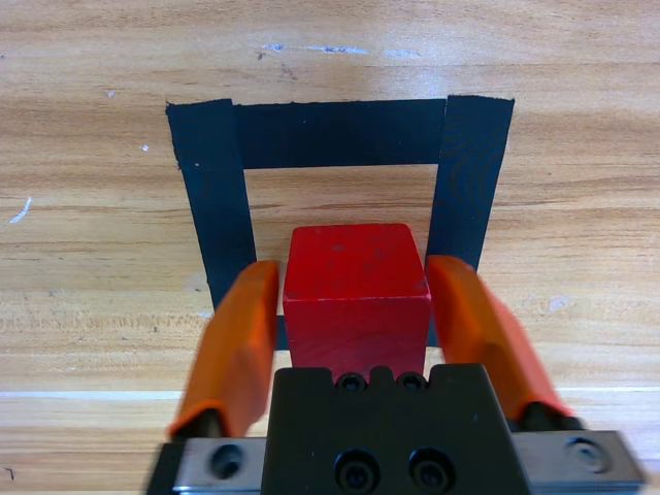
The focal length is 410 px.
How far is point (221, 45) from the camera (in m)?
0.11
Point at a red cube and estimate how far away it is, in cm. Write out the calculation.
Pixel: (356, 301)
Endpoints: (284, 304), (429, 299)
Size in the image = sqrt((429 - 284)^2 + (304 - 299)^2) = 145 px
True size ≈ 3.8 cm
Distance = focal length * true size / size in the image = 410 * 3.8 / 145 = 10.7 cm
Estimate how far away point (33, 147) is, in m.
0.13
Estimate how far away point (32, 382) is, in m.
0.19
